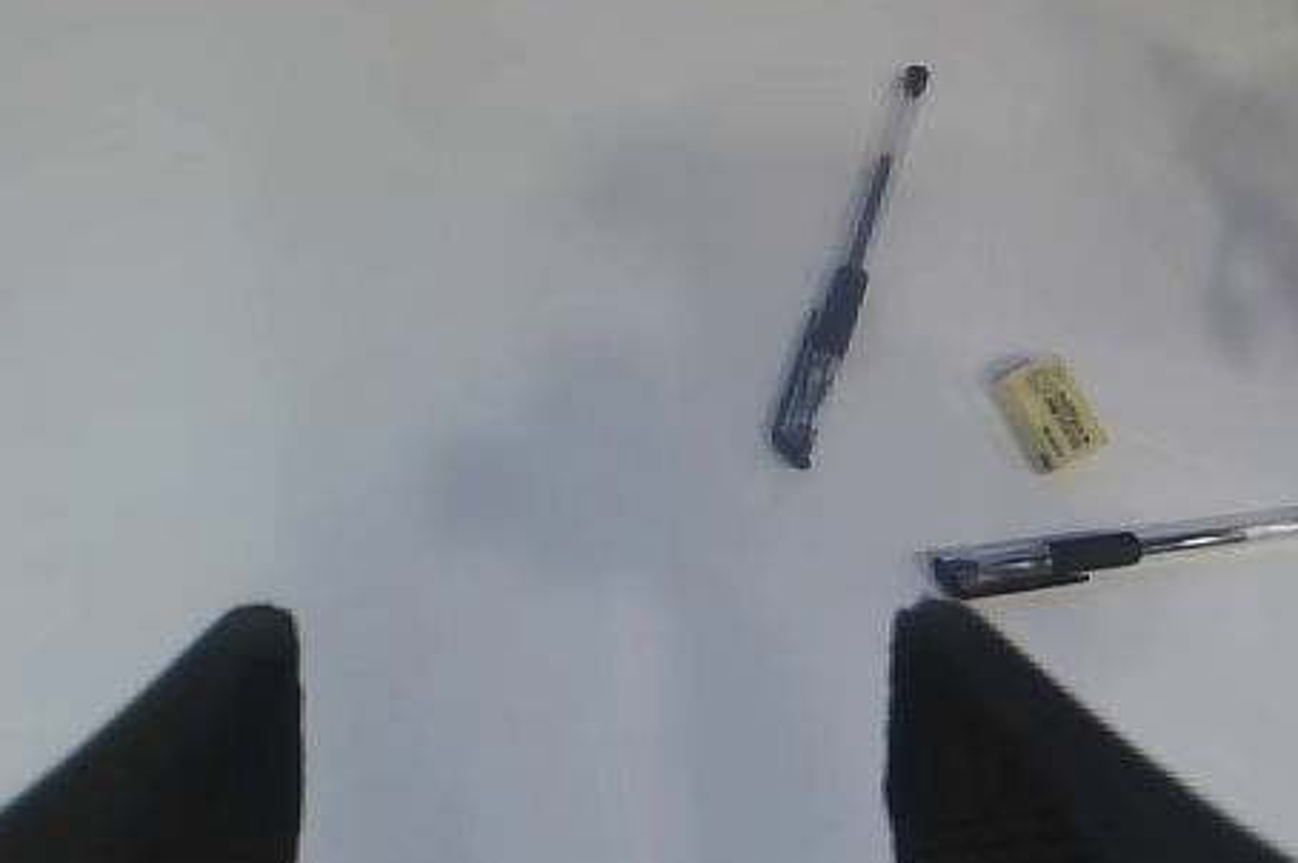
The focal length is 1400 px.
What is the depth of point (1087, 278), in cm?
46.5
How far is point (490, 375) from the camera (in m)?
0.39
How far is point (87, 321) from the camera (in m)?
0.37
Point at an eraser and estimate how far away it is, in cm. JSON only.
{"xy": [1050, 421], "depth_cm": 43.0}
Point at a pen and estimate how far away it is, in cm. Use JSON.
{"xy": [1033, 564], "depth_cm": 41.5}
